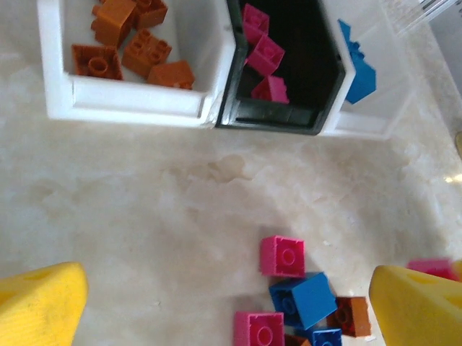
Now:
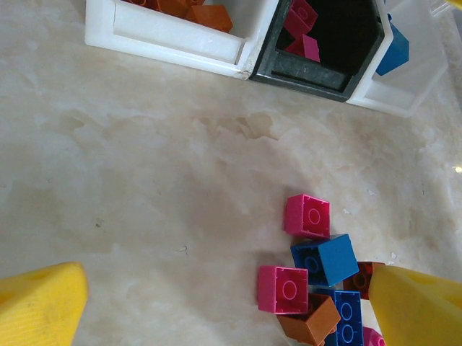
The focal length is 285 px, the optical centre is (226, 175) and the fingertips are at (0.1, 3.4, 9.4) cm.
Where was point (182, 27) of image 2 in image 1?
[143, 92]
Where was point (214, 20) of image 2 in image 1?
[176, 77]
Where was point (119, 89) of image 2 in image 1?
[87, 152]
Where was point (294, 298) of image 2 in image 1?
[269, 344]
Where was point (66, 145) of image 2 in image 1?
[36, 214]
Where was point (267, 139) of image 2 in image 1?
[240, 180]
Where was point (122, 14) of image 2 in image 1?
[81, 89]
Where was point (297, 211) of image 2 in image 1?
[271, 253]
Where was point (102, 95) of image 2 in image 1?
[70, 161]
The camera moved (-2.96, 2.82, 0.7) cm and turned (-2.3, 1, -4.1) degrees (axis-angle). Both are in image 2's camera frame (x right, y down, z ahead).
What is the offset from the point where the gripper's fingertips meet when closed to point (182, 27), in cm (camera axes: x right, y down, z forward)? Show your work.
In image 1: (143, 92)
Lens distortion: small
Without the rotation = (143, 92) rotated by (2.3, -1, 4.1) degrees = (143, 73)
Disparity in y = 73 − 27 = 46 px
Pixels from centre = 73 − 175 = -102 px
Depth = (focal length × move down − pixels from centre × move ahead) / disparity = (285 × 2.82 − (-102) × 0.7) / 46 = (803.7 − (-71.4)) / 46 = 875.1 / 46 = 19.0 cm
Right of the camera = (x − centre x) × depth / focal length = (182 − 226) × 19.0 / 285 = -2.9 cm
Down from the camera = (y − centre y) × depth / focal length = (27 − 175) × 19.0 / 285 = -9.9 cm
Offset = (right, down, depth) − fingertips = (-2.9, -9.9, 19.0) − (0.1, 3.4, 9.4) = (-3.0, -13.3, 9.6) cm
Would closing now pinch that exact spot? no
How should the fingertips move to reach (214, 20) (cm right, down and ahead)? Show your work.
In image 1: (176, 77)
Lens distortion: small
Without the rotation = (176, 77) rotated by (2.3, -1, 4.1) degrees = (178, 60)
Disparity in y = 60 − 20 = 40 px
Pixels from centre = 60 − 175 = -115 px
Depth = (focal length × move down − pixels from centre × move ahead) / disparity = (285 × 2.82 − (-115) × 0.7) / 40 = (803.7 − (-80.5)) / 40 = 884.2 / 40 = 22.1 cm
Right of the camera = (x − centre x) × depth / focal length = (214 − 226) × 22.1 / 285 = -0.9 cm
Down from the camera = (y − centre y) × depth / focal length = (20 − 175) × 22.1 / 285 = -12.0 cm
Offset = (right, down, depth) − fingertips = (-0.9, -12.0, 22.1) − (0.1, 3.4, 9.4) = (-1.0, -15.4, 12.7) cm
Would closing now pinch that exact spot? no
